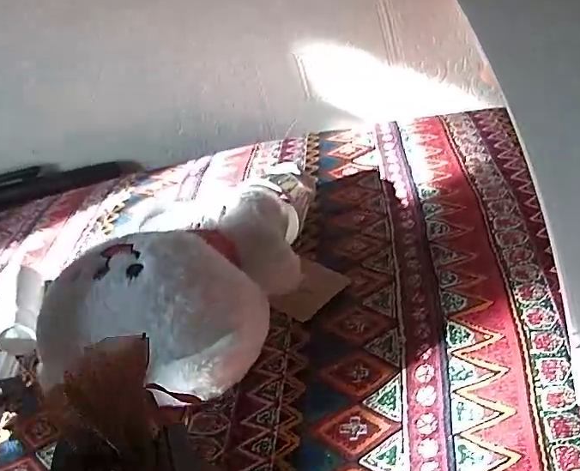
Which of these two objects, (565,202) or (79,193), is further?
(79,193)

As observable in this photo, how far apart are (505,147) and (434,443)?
331 millimetres

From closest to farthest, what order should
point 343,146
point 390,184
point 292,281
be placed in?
point 292,281 → point 390,184 → point 343,146

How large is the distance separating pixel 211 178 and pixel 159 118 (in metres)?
0.187

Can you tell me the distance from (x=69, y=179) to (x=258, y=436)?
1.849 feet

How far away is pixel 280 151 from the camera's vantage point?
1.937 feet

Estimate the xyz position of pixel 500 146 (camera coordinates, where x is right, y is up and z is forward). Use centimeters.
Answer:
(21.8, 9.2, 50.0)

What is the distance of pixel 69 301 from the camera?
0.286 m

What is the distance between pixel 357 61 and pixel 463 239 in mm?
339

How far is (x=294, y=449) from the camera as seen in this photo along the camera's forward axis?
28.3 centimetres

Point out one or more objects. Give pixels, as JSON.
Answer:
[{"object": "brown pouch", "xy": [111, 395]}]

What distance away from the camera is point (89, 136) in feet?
2.351

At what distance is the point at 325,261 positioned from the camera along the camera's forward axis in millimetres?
416

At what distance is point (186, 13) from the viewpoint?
0.620m

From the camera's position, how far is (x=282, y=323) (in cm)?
36.7

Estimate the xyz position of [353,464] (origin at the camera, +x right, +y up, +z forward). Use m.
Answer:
(0.041, -0.121, 0.269)

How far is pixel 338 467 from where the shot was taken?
269 millimetres

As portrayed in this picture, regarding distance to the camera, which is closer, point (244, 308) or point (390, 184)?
point (244, 308)
